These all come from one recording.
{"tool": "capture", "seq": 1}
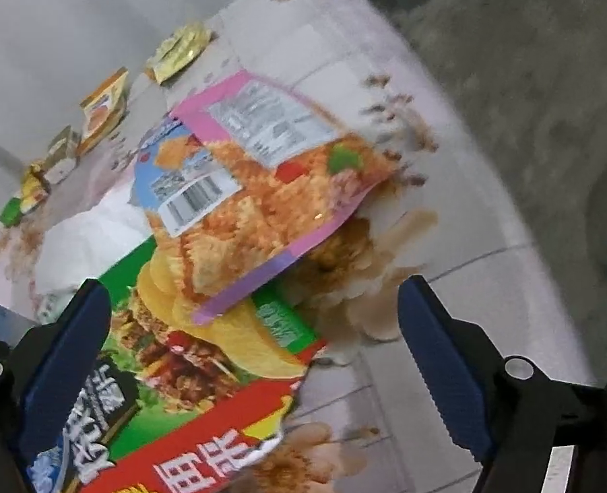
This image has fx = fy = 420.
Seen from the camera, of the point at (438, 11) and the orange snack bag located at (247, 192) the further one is the point at (438, 11).
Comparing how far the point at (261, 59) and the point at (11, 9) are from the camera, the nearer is the point at (261, 59).
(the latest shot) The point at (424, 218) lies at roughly 228 millimeters from the camera.
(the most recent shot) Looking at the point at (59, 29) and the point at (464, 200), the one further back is the point at (59, 29).
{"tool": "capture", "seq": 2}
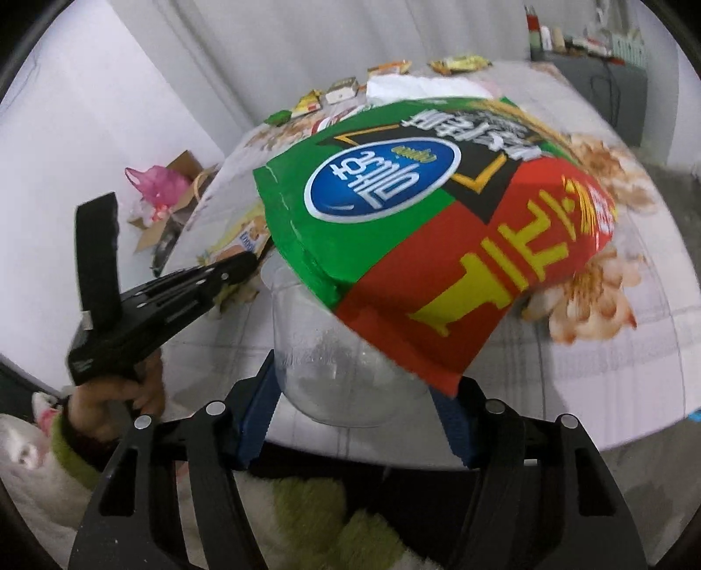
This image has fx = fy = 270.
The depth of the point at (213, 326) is 248 millimeters.
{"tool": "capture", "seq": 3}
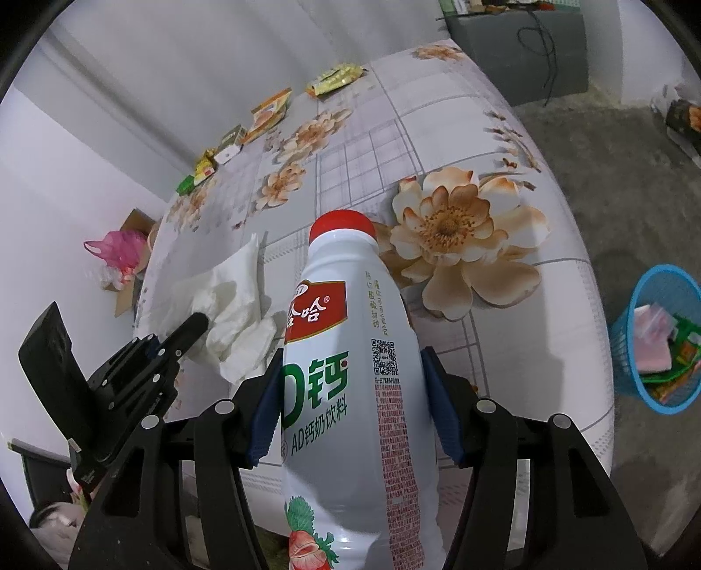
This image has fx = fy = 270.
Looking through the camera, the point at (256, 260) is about 231 millimeters away.
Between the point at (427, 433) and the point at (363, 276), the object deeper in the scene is the point at (363, 276).
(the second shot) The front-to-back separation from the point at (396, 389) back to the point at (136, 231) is 1037 millimeters.
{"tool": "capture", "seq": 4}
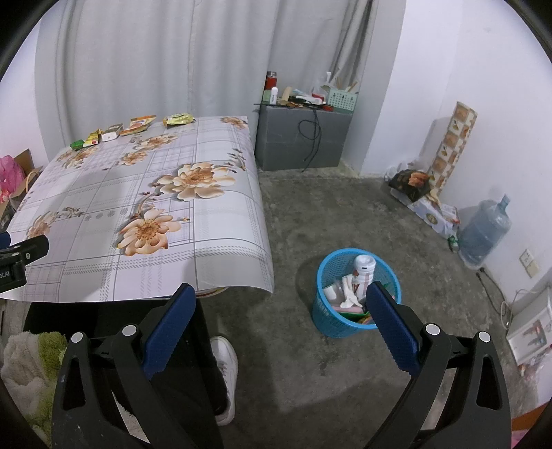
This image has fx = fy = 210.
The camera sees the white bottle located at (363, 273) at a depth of 558 millimeters.
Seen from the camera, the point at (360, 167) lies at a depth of 1347 millimeters.
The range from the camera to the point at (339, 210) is 1089 millimeters.
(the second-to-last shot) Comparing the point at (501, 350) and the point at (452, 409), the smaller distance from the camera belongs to the point at (452, 409).
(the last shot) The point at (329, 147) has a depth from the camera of 1269 millimeters.
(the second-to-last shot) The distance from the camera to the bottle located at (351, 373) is 86 millimeters.
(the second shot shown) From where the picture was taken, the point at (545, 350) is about 133 millimeters away.
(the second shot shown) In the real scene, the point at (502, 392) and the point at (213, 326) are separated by 261 millimeters, point to point.
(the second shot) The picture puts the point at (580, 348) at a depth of 121 millimeters.
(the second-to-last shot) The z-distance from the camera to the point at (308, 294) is 110 millimeters.
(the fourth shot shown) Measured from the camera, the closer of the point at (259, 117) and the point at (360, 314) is the point at (360, 314).
